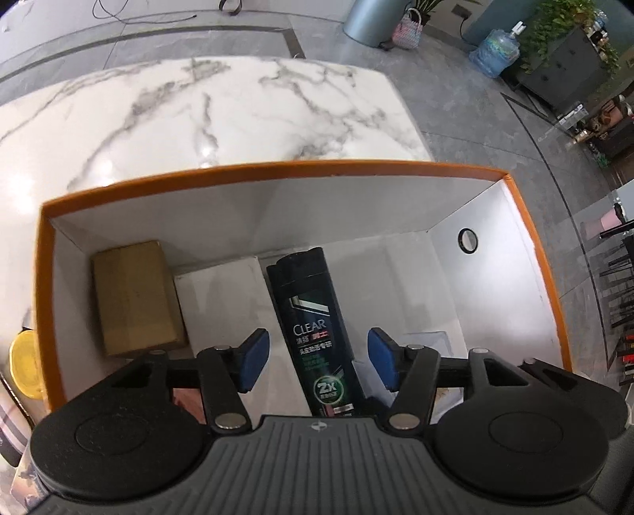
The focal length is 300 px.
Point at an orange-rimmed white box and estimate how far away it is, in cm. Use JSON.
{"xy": [246, 172], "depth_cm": 12.0}
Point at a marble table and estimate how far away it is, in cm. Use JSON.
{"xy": [198, 107], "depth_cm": 26.0}
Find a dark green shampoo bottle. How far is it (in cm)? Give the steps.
Pixel: (313, 329)
Endpoints: (287, 348), (345, 329)
Size in the image = sqrt((345 - 287)^2 + (348 - 329)^2) = 61 px
Actual size: about 4.0 cm
Distance from the camera = focal length * actual size / size in the image = 300 * 4.0 / 61 = 19.7 cm
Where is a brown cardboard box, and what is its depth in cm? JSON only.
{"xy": [135, 295], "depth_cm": 13.6}
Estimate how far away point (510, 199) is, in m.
0.19
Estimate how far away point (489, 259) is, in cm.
22.5
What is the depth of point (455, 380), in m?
0.09
